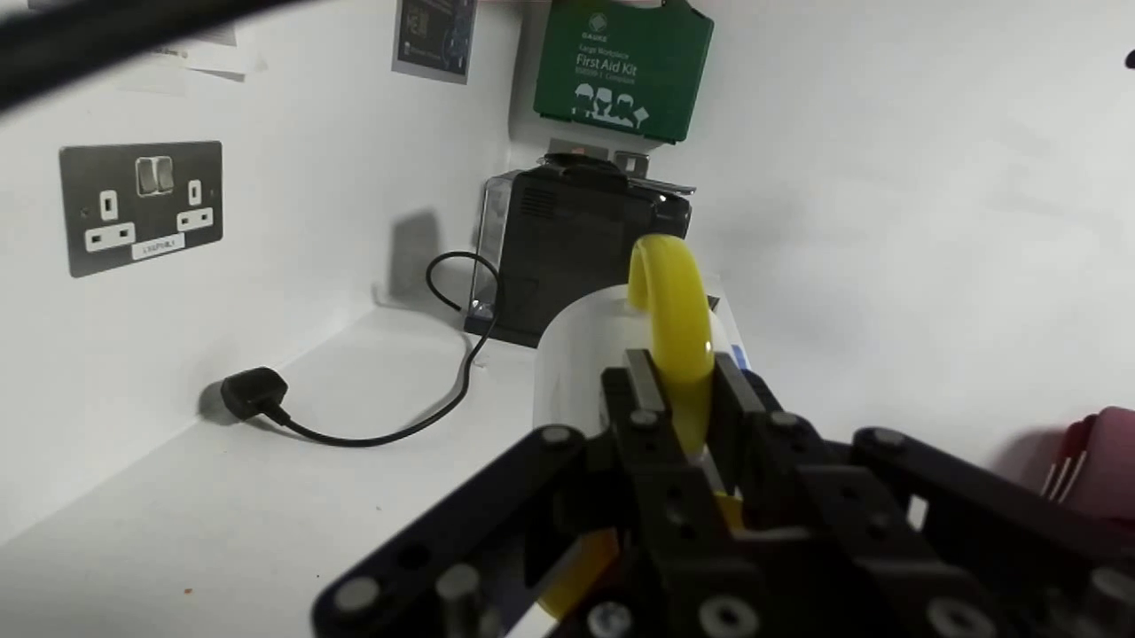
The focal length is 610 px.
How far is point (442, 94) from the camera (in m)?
0.981
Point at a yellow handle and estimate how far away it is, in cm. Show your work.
Pixel: (663, 284)
Edge pixels: (651, 351), (710, 331)
Apparent size = √((710 − 651)² + (351 − 331)²) = 62 px
Physical size ≈ 1.6 cm
Depth = focal length × physical size ÷ apparent size = 610 × 1.6 ÷ 62 = 15.7 cm
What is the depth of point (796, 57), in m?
1.295
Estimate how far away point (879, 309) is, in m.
1.427
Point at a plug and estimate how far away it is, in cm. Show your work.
Pixel: (254, 391)
Edge pixels: (249, 369), (260, 413)
Apparent size = √((260 − 249)² + (413 − 369)²) = 45 px
Physical size ≈ 4.2 cm
Depth = focal length × physical size ÷ apparent size = 610 × 4.2 ÷ 45 = 56.9 cm
